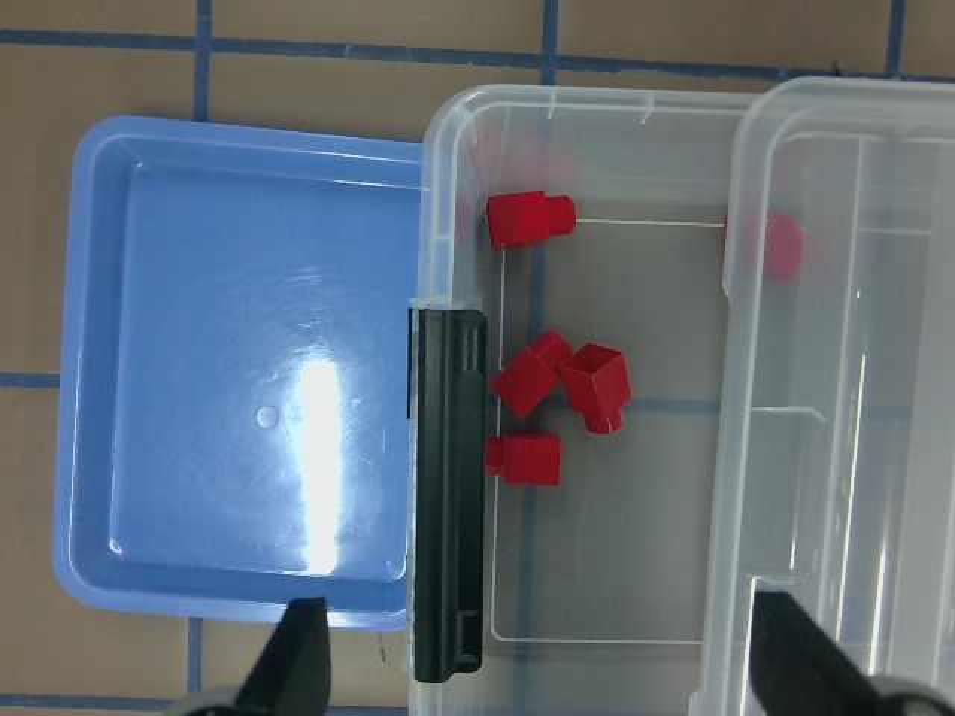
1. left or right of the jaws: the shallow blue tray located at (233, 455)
I'm going with left.
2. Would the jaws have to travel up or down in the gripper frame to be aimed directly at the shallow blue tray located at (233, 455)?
You'd move down.
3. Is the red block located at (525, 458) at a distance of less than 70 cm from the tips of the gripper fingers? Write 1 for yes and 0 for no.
1
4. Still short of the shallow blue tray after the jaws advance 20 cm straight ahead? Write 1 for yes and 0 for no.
1
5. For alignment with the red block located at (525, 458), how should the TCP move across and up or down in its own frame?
It's 1.5 cm to the right and 4.1 cm down in the gripper's frame.
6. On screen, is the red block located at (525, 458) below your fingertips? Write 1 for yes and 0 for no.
0.
